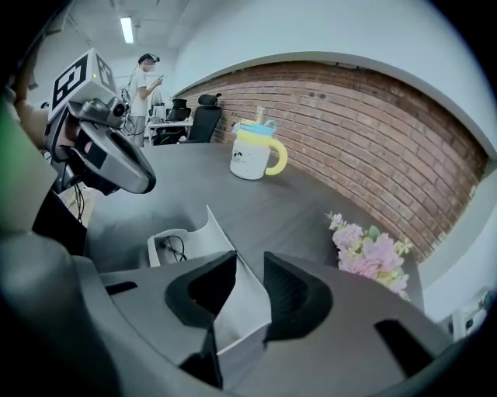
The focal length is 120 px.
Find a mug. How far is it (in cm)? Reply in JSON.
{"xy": [252, 145], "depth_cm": 30.4}
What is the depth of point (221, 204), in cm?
24.6
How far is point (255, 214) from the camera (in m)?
0.243
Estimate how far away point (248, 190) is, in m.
0.313
